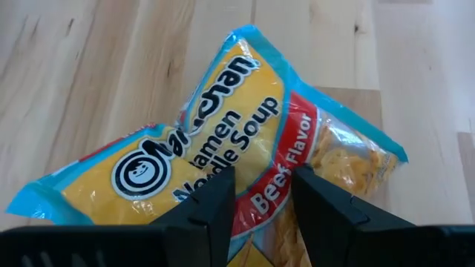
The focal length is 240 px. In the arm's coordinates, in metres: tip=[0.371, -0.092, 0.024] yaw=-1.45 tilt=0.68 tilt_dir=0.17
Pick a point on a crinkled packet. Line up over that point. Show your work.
Crinkled packet: pixel (263, 125)
Spot straight below the gripper: (261, 178)
Offset right in the picture ≈ 0.001 m
Offset up in the picture ≈ 0.021 m
Picture right, in the arm's axes = (cos(yaw), sin(yaw)) = (cos(-1.45), sin(-1.45)) = (0.121, -0.993)
Picture up, in the arm's axes = (-sin(yaw), cos(yaw)) = (0.993, 0.121)
Move = offset right × picture right + offset up × picture up = 0.001 × (0.121, -0.993) + 0.021 × (0.993, 0.121) = (0.021, 0.002) m
Goal = tip + move = (0.371, -0.092) + (0.021, 0.002) = (0.392, -0.090) m
Length of the move = √(0.021² + 0.002²) = 0.021 m
Lined up before moving (within 0.02 m)? 0.021 ≥ 0.02, so no
